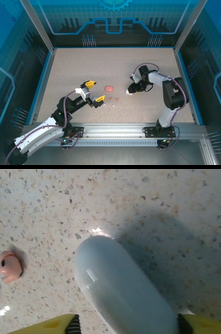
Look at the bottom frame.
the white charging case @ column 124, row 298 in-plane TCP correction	Left: 2 mm, up: 18 mm
